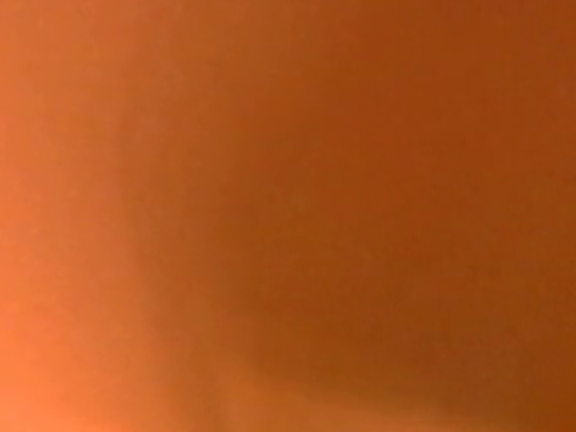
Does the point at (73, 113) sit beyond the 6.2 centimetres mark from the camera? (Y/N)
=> Y
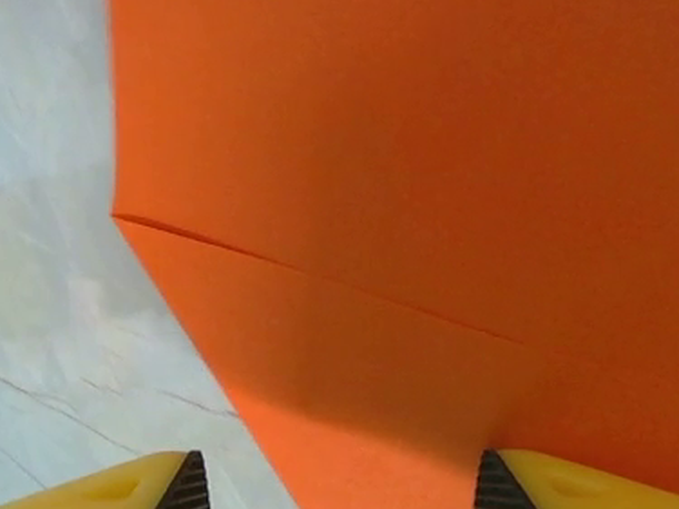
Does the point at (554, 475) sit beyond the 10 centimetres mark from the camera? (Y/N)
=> N
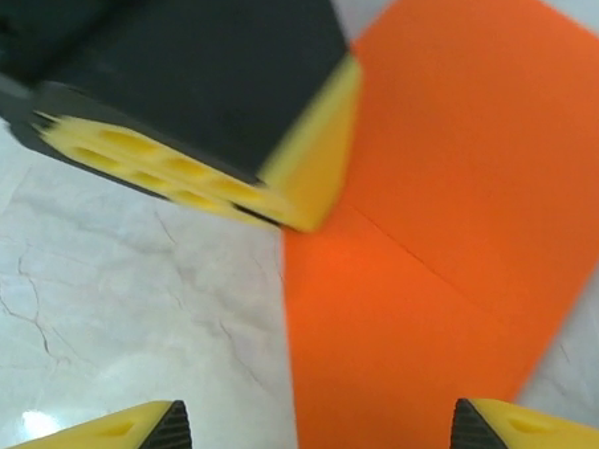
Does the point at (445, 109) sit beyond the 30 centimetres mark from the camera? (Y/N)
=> N
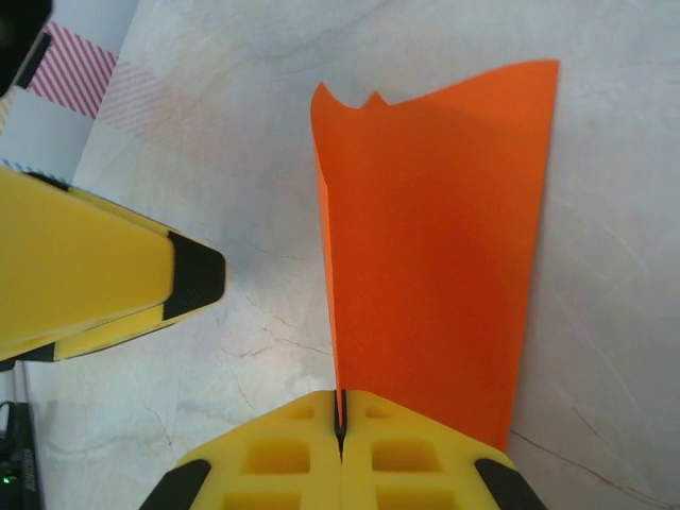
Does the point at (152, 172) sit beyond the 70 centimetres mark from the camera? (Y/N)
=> N
